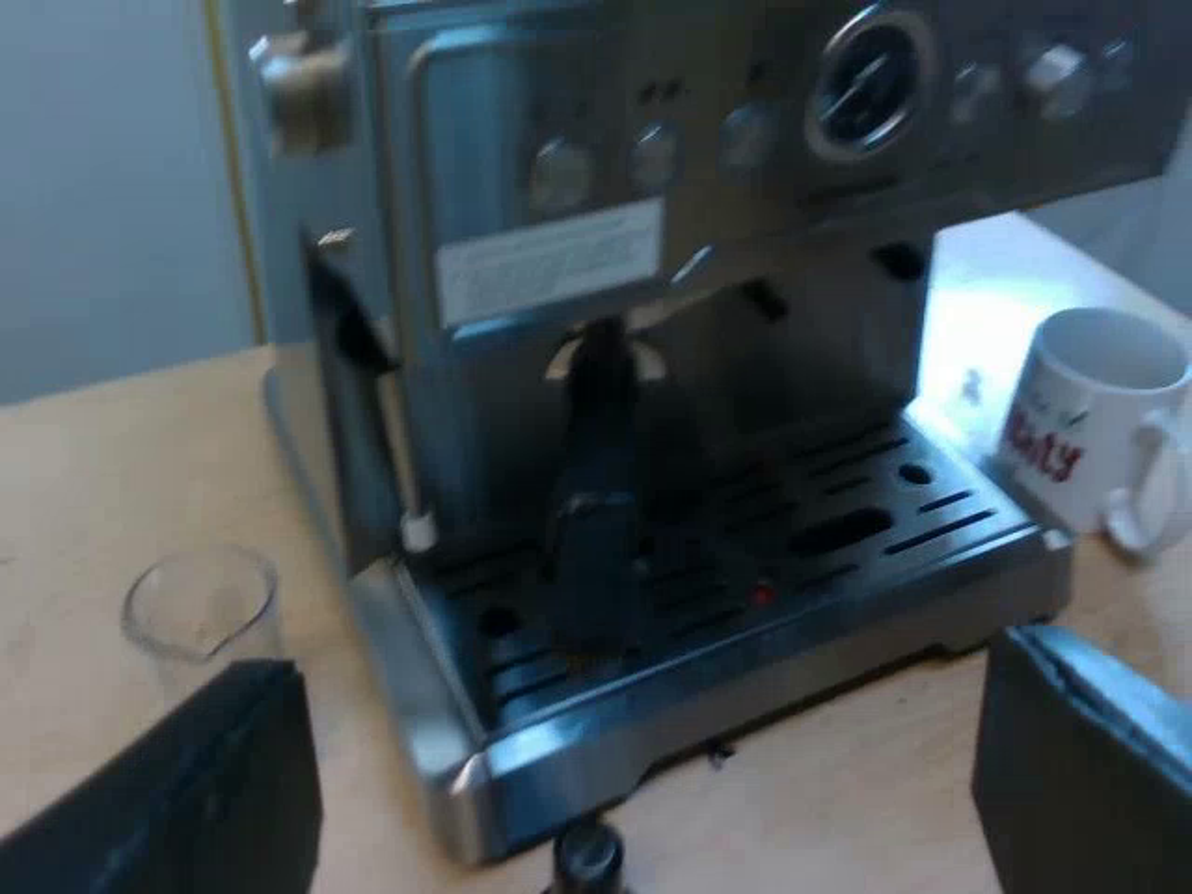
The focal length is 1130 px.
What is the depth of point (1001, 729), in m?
0.114
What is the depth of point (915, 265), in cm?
46.8
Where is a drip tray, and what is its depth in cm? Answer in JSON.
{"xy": [809, 544], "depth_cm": 52.7}
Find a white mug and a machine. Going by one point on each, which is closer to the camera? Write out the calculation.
White mug: pixel (1114, 405), depth ≈ 55.9 cm
Machine: pixel (593, 252), depth ≈ 33.1 cm
Depths: 33.1 < 55.9
Answer: machine
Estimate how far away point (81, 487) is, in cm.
62.5
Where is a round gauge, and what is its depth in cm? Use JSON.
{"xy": [880, 66], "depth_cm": 34.2}
